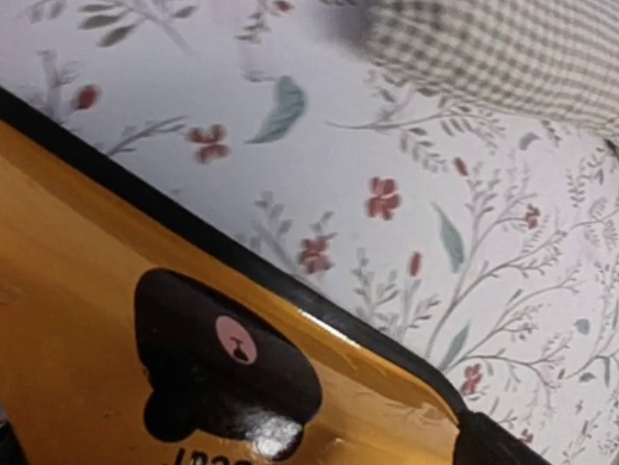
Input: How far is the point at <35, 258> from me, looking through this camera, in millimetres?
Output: 74 mm
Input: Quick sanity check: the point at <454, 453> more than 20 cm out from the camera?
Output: No
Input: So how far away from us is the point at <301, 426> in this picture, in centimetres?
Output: 9.6 cm
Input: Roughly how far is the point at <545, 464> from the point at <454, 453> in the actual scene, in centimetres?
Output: 3.2 cm
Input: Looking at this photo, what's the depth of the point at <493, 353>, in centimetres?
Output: 21.0 cm
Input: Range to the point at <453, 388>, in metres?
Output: 0.193 m
